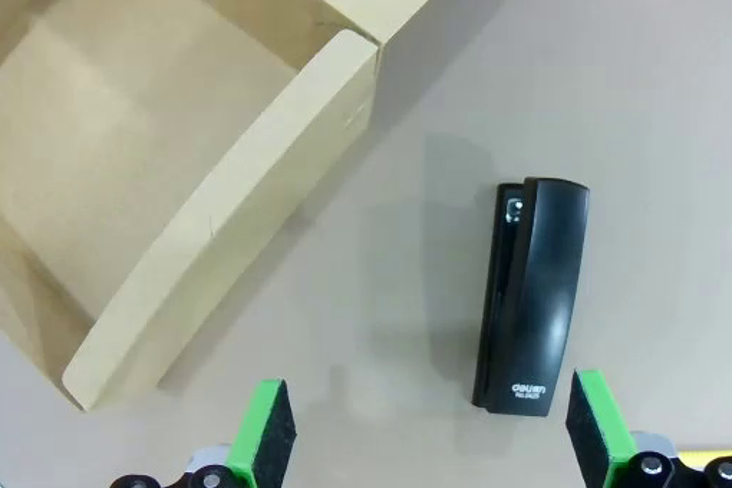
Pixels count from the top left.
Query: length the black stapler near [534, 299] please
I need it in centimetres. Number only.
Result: 10.9
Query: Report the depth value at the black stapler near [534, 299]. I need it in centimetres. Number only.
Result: 22.7
